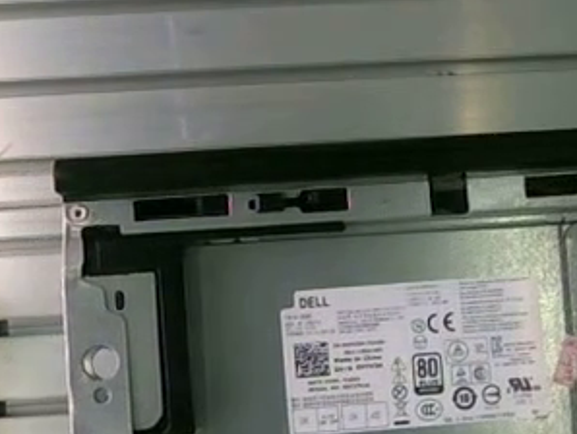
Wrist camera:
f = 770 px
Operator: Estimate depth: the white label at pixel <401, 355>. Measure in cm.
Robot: 22.5 cm
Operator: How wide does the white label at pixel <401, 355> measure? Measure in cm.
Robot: 4.3 cm
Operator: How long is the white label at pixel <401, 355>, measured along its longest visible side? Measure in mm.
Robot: 77 mm
